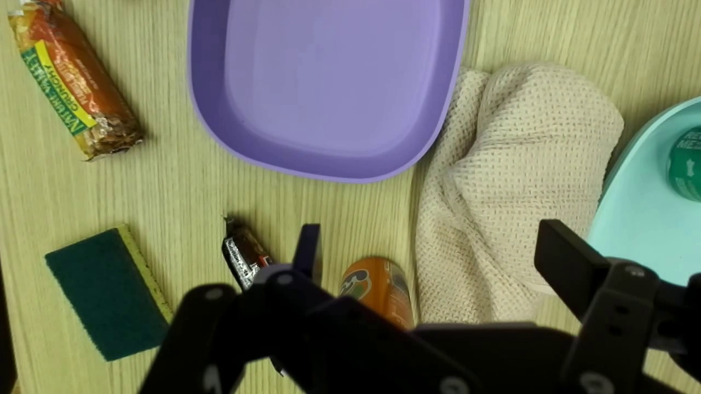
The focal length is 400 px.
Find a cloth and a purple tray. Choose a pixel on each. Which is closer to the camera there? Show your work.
Cloth: pixel (521, 180), depth ≈ 24.7 cm
Purple tray: pixel (334, 81), depth ≈ 30.2 cm
Depths: 24.7 < 30.2
Answer: cloth
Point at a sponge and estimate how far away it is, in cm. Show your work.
Location: (110, 295)
Edge pixels: (83, 239), (144, 351)
Size in pixels = √((144 - 83)² + (351 - 239)²) = 128 px
Physical size ≈ 10.9 cm
Depth = focal length × physical size / size in pixels = 400 × 10.9 / 128 = 34.1 cm
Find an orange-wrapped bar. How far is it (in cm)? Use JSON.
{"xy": [76, 85], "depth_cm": 29.0}
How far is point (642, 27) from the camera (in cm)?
28.3
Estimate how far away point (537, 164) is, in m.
0.25
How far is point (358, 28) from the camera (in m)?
0.29
